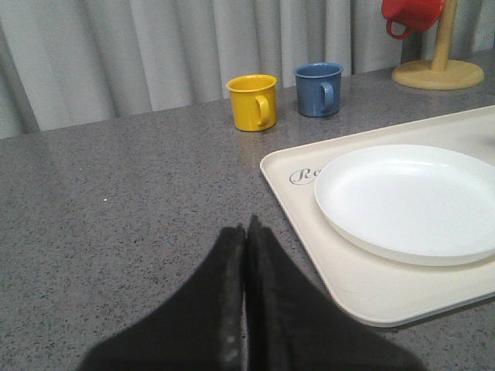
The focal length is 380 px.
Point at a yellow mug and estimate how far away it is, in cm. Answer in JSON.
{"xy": [253, 96], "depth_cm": 55.7}
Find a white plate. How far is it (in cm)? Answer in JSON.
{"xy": [413, 204], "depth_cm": 38.2}
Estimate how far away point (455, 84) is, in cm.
64.8
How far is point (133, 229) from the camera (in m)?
0.401
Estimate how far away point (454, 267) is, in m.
0.307
